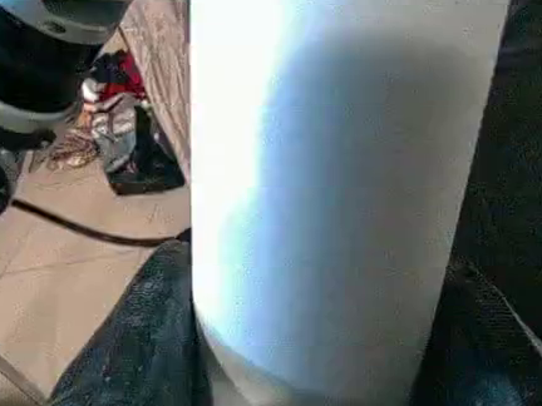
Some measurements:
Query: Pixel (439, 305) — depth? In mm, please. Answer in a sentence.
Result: Pixel (439, 305) has a depth from the camera of 70 millimeters.
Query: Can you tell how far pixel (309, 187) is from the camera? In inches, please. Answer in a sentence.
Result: From the viewpoint of this photo, pixel (309, 187) is 2.2 inches away.
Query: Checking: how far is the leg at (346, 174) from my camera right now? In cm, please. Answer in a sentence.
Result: The estimated depth of the leg at (346, 174) from the camera is 5.4 centimeters.
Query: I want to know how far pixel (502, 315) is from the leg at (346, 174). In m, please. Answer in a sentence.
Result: Between pixel (502, 315) and the leg at (346, 174), the distance is 0.030 meters.
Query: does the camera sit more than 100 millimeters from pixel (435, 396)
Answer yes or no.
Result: no
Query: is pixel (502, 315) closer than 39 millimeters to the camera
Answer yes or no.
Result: no
